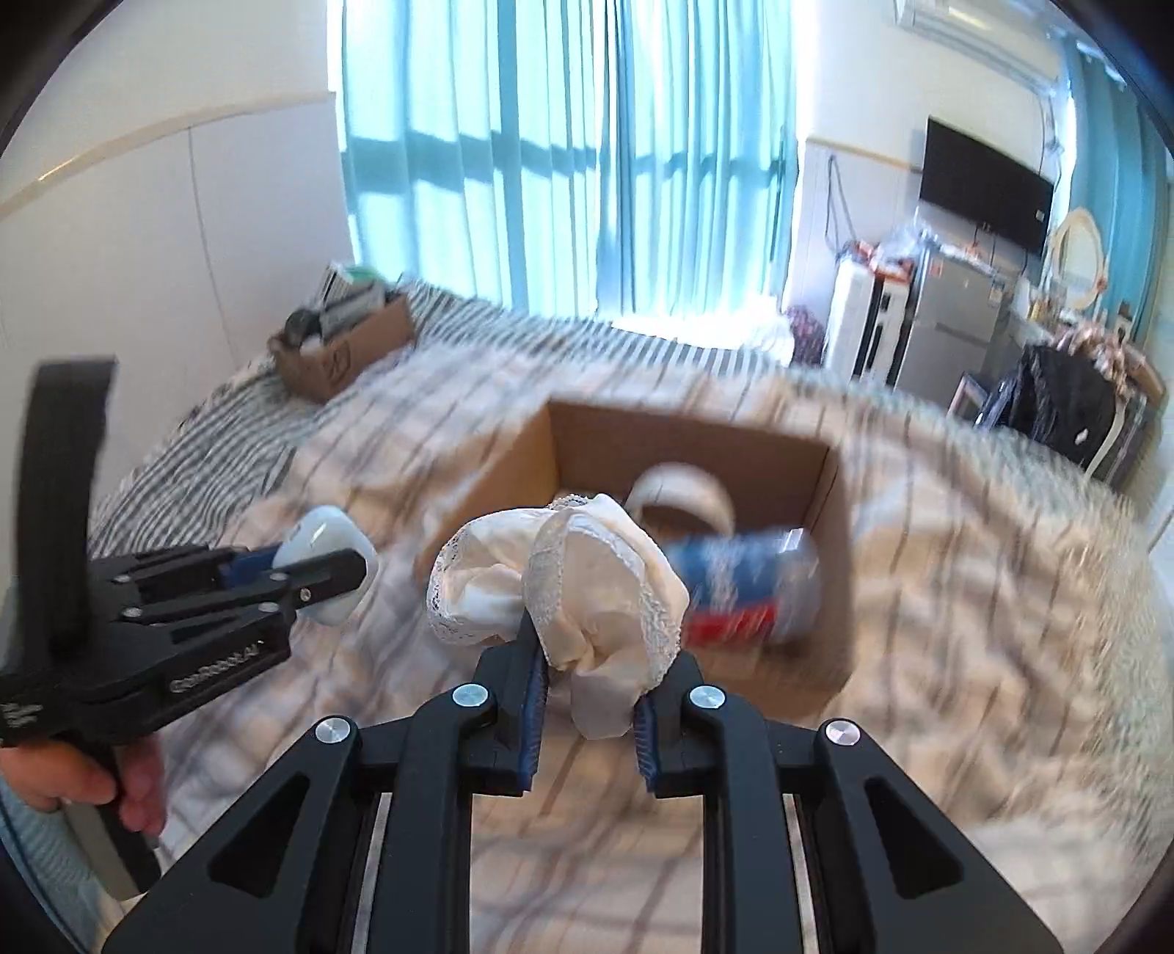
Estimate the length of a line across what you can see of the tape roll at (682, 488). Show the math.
True span ≈ 7.0 cm
Opposite edges: (631, 491), (731, 503)
Apparent span = sqrt((731 - 631)^2 + (503 - 491)^2) = 101 px
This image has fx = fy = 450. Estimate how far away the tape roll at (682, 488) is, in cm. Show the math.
Depth = focal length * true span / apparent span = 450 * 7.0 / 101 = 31.2 cm
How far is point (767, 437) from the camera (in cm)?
29.7
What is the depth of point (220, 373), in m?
0.56
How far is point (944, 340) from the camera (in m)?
1.33
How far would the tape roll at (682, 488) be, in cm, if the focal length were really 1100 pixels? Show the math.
Depth = focal length * true span / apparent span = 1100 * 7.0 / 101 = 76.2 cm
